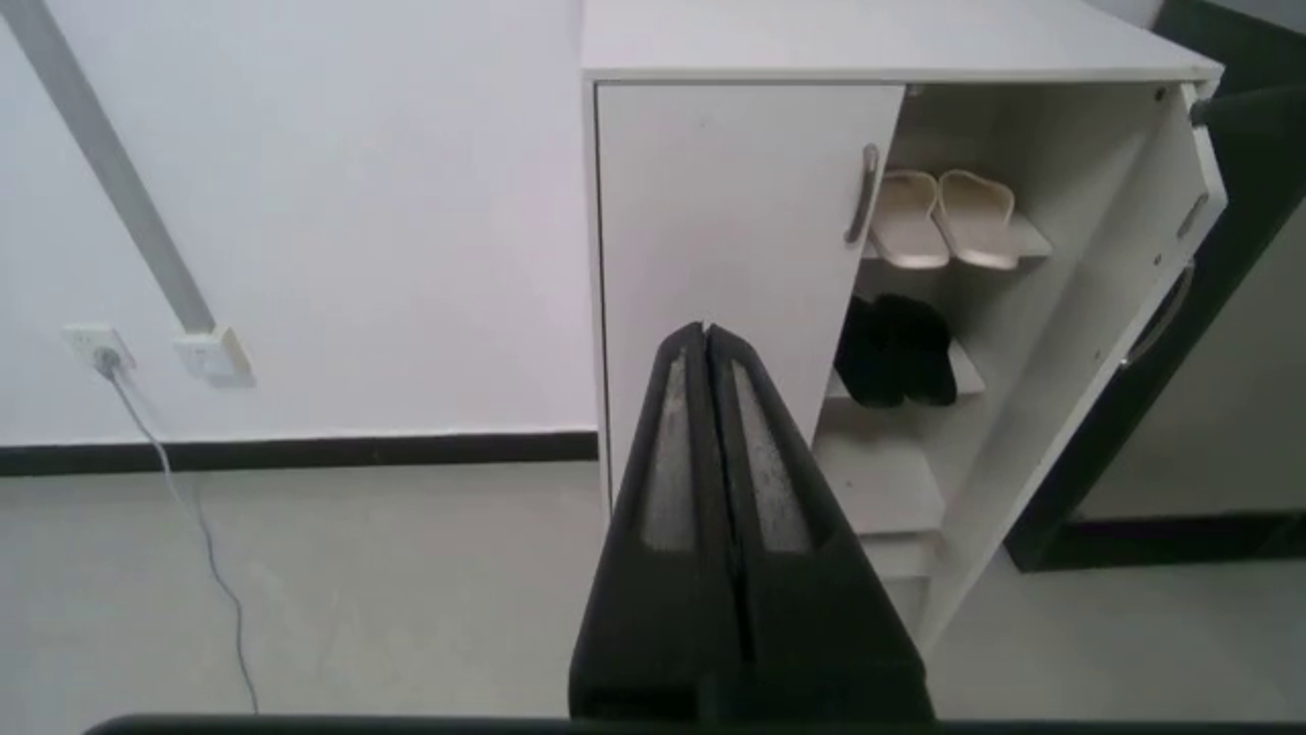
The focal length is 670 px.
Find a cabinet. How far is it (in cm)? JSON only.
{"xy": [737, 243], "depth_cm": 63.0}
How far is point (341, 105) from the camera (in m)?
0.808
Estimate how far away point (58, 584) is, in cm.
107.7
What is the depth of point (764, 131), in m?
0.557
